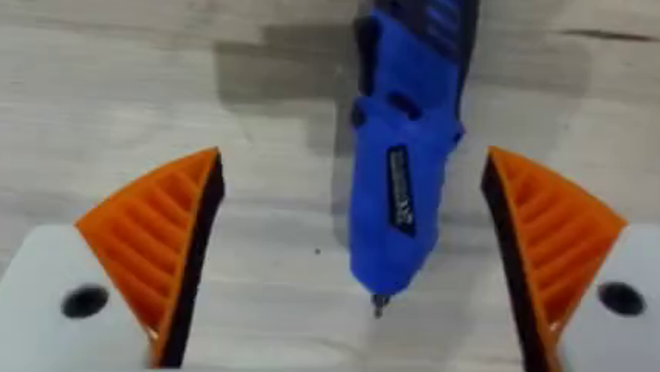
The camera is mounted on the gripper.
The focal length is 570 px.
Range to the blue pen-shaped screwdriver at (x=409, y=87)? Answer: ~25.5cm.
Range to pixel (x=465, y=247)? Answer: ~34.9cm.
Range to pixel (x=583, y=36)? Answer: ~28.4cm.
